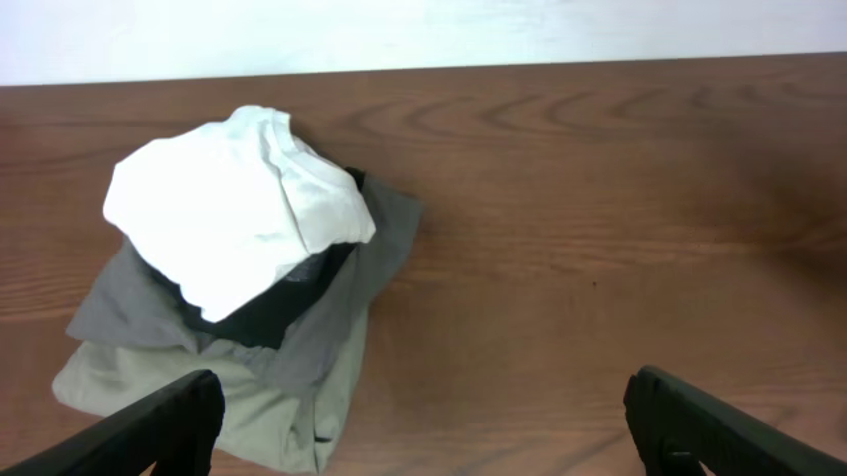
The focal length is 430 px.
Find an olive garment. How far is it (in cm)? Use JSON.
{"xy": [271, 397], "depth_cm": 40.3}
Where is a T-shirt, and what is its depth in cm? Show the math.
Location: (225, 218)
Opposite edges: (141, 255), (323, 157)
Size in the image = √((323 - 141)² + (255 - 157)²) = 207 px
True size ≈ 17.8 cm
Depth = focal length × true size / size in the image = 430 × 17.8 / 207 = 37.0 cm
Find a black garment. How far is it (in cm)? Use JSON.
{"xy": [265, 315], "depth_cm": 38.5}
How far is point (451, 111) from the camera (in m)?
0.628
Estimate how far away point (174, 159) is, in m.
0.386
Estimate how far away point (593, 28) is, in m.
0.627
